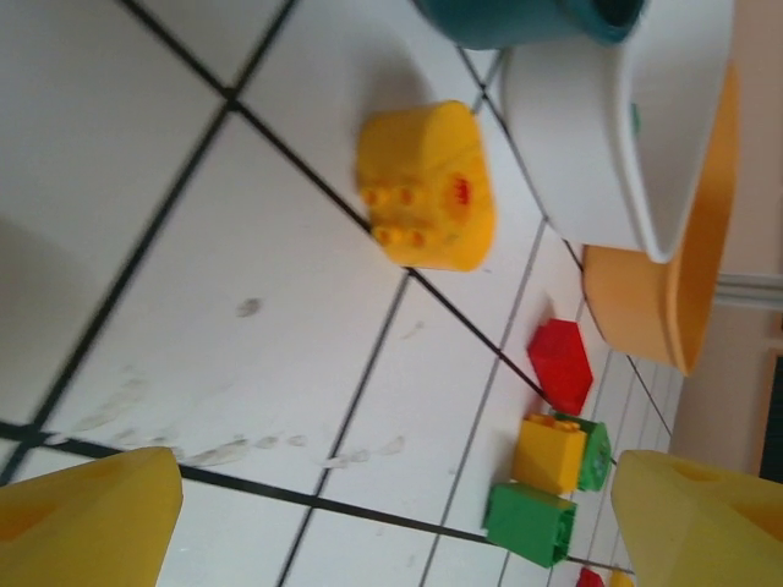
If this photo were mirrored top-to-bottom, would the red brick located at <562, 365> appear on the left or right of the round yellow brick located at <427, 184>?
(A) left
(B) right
(B) right
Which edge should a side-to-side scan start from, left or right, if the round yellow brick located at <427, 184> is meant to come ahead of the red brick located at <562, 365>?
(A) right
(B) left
(B) left
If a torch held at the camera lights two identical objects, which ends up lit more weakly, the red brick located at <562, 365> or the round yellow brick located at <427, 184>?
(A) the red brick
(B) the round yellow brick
(A) the red brick
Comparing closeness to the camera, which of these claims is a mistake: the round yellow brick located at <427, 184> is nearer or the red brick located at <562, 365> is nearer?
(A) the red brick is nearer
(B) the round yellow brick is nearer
(A) the red brick is nearer
